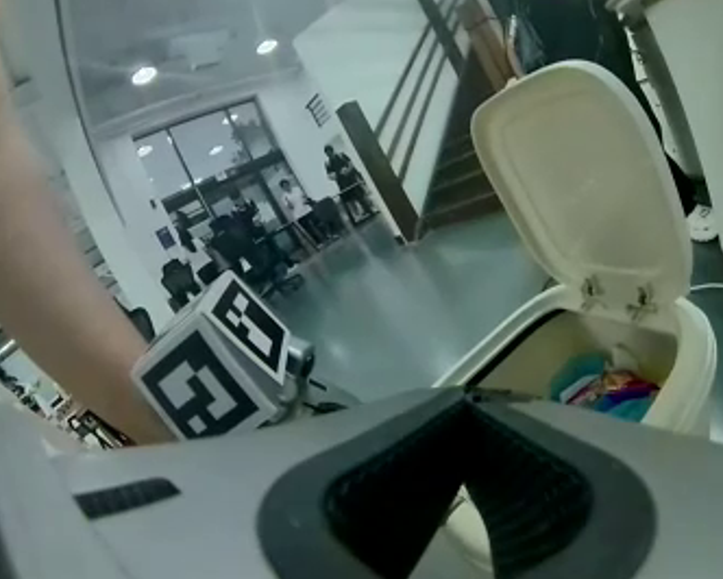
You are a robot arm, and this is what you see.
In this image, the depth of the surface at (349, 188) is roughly 5.477m.
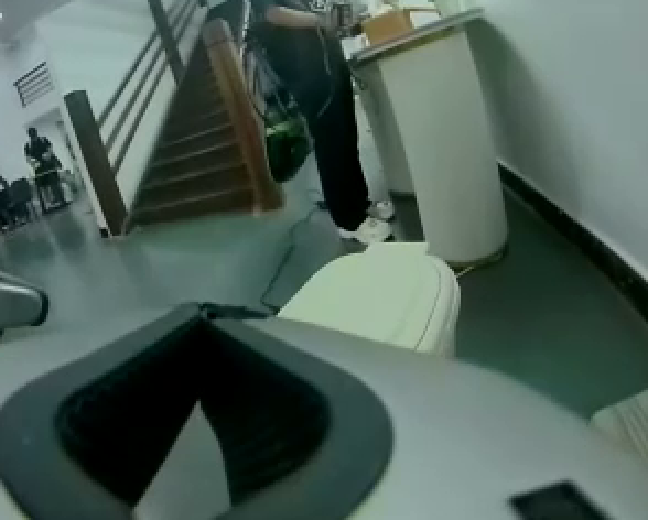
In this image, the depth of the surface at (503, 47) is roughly 1.089m.
